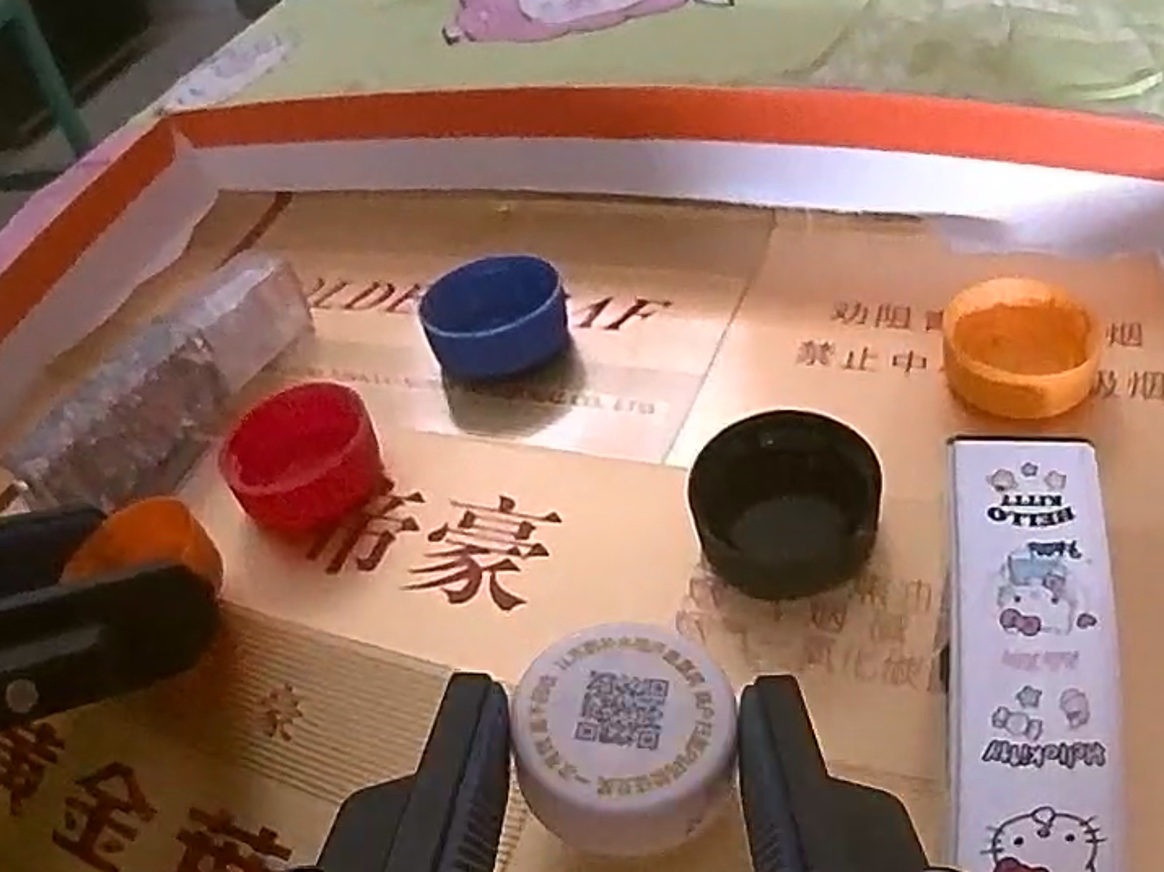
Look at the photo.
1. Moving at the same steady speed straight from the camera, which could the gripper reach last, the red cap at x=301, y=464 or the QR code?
The red cap.
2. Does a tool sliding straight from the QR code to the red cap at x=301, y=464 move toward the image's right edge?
No.
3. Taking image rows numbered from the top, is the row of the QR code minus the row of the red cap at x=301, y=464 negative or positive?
Positive.
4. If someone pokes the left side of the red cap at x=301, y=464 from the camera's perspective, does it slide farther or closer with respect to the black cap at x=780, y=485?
Closer.
